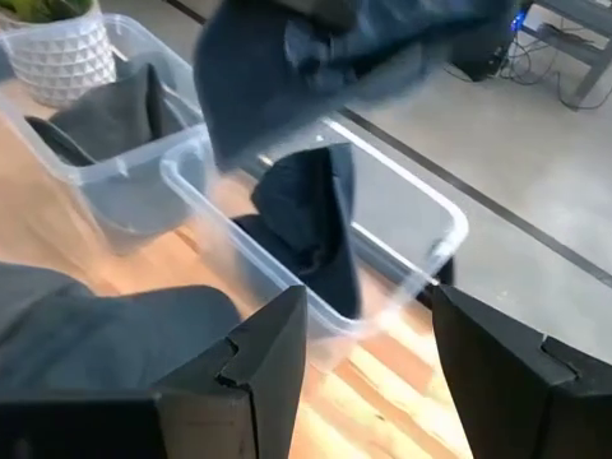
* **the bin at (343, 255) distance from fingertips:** 0.35 metres.
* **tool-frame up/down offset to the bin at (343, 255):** Down by 0.13 metres.
